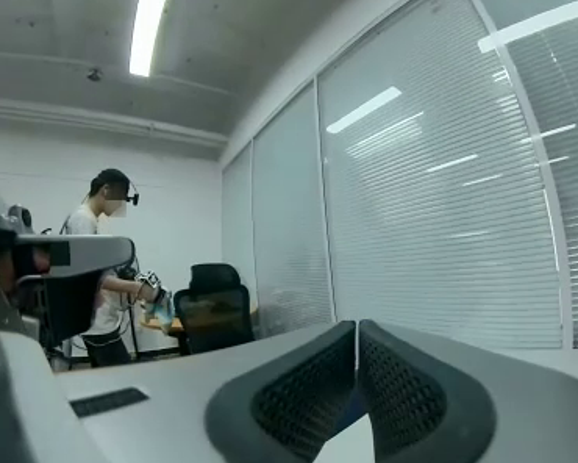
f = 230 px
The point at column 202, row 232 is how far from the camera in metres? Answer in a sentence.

From where the picture was taken, the point at column 202, row 232 is about 3.10 m away.

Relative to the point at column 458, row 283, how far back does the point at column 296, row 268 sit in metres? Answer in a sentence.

The additional distance from the camera to the point at column 296, row 268, beyond the point at column 458, row 283, is 0.94 m.

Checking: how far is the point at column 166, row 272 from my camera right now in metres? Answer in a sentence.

The point at column 166, row 272 lies at roughly 2.90 m from the camera.

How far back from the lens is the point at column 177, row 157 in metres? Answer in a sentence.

Seen from the camera, the point at column 177, row 157 lies at a depth of 3.15 m.

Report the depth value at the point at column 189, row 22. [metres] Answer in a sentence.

The depth of the point at column 189, row 22 is 2.04 m.

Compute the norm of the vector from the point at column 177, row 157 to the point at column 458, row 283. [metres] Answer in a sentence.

A straight line from the point at column 177, row 157 to the point at column 458, row 283 would be 3.45 m long.

